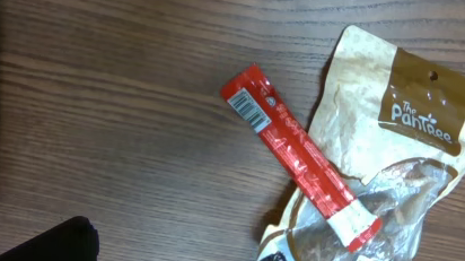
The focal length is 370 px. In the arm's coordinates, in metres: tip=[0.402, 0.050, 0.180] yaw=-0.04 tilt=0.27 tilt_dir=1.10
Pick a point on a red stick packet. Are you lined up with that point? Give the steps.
Red stick packet: at (248, 94)
Where the gripper would land: (258, 103)
Error right in the picture ≈ -0.006 m
Error up in the picture ≈ 0.007 m
Picture right, in the arm's axes = (cos(yaw), sin(yaw)) = (cos(-0.04), sin(-0.04)) = (0.999, -0.040)
Picture up, in the arm's axes = (-sin(yaw), cos(yaw)) = (0.040, 0.999)
Move = error right × picture right + error up × picture up = -0.006 × (0.999, -0.040) + 0.007 × (0.040, 0.999) = (-0.006, 0.007) m
New position = tip + move = (0.402, 0.050) + (-0.006, 0.007) = (0.396, 0.057) m
Length of the move = √((-0.006)² + 0.007²) = 0.009 m
Lined up (within 0.02 m)? 0.009 < 0.02, so yes
